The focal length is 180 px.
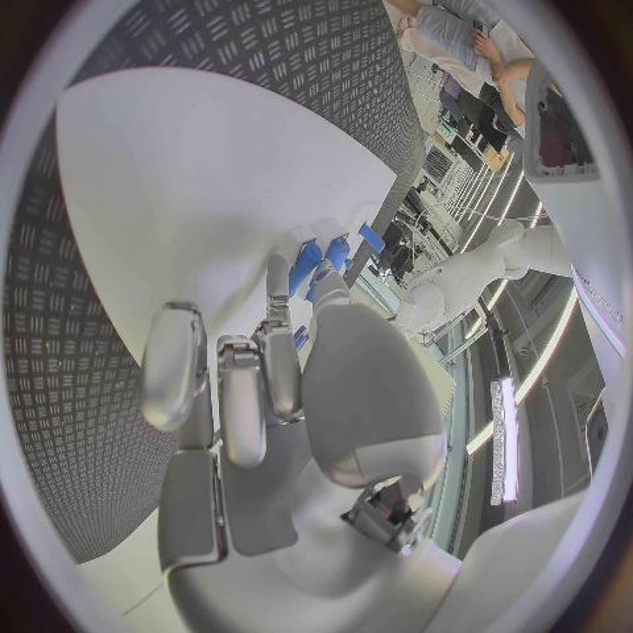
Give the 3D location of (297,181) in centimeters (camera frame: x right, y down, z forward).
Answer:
(-0.8, -6.5, 9.5)

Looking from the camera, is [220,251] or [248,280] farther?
[248,280]

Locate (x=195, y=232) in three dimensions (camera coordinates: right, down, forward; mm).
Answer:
(-49, -29, 64)

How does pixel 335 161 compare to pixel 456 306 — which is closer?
pixel 335 161

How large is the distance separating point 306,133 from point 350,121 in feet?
0.16

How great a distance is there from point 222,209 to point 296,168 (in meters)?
0.05

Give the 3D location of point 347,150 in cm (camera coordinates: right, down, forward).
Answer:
(2.8, -10.2, 11.3)

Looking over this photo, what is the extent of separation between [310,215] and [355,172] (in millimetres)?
64

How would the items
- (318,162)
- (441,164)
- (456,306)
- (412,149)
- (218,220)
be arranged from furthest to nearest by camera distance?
(441,164)
(456,306)
(412,149)
(318,162)
(218,220)

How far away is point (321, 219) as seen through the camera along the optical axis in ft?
0.48

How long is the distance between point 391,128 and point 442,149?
7.256 ft

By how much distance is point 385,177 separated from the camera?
221 mm

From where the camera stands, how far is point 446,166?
145.4 centimetres

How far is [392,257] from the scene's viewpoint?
63.30 inches

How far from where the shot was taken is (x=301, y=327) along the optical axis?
362 millimetres

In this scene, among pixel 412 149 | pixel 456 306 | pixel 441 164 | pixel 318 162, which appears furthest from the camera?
pixel 441 164

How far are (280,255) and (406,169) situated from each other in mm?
366

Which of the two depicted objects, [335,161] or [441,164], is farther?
[441,164]

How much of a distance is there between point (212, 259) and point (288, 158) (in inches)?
2.25

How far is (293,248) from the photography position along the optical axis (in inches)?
4.84

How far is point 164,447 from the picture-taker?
4.88 inches

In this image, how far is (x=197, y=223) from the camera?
6.2 centimetres

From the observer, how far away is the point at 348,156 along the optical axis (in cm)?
11.8
